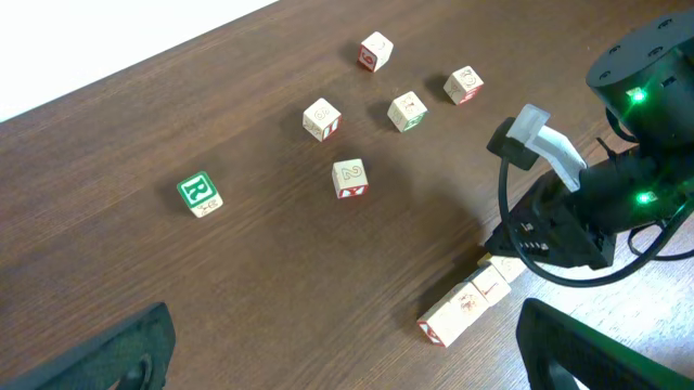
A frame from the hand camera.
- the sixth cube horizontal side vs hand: Right
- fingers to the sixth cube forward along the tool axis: 377mm
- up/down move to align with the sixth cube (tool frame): 5mm up
